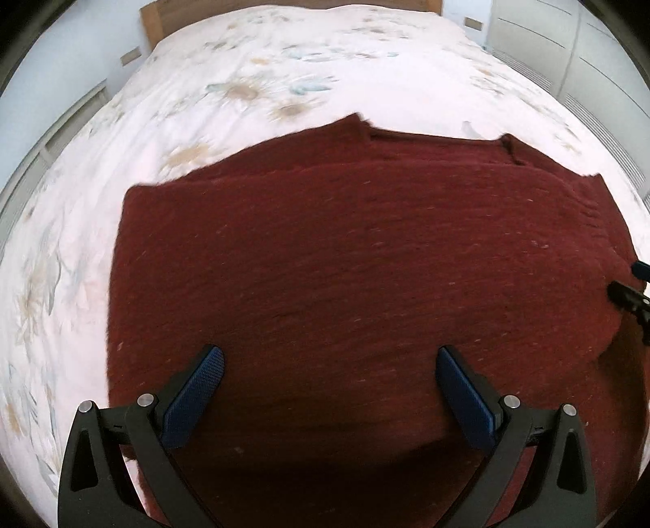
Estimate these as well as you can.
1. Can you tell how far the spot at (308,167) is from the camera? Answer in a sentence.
In this image, the depth of the spot at (308,167) is roughly 16.1cm.
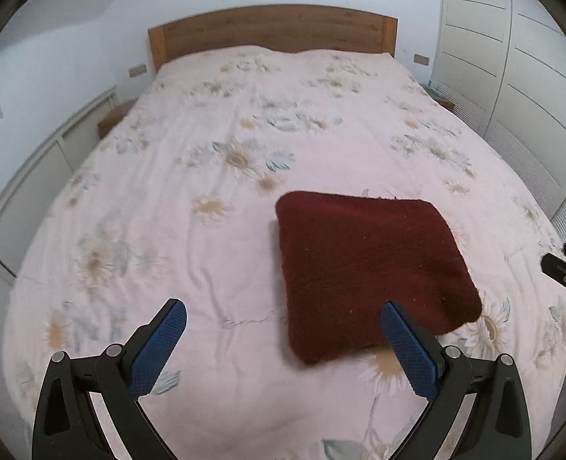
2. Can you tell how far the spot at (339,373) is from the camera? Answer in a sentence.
In this image, the depth of the spot at (339,373) is roughly 23.9cm.
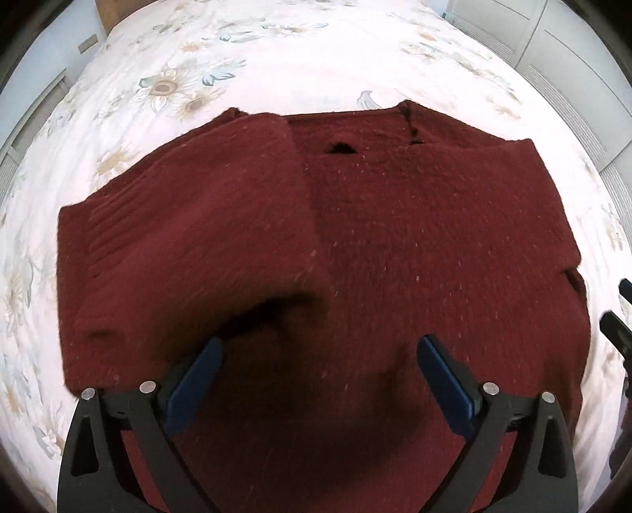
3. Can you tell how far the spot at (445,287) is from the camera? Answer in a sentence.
In this image, the depth of the spot at (445,287) is roughly 14.3cm.
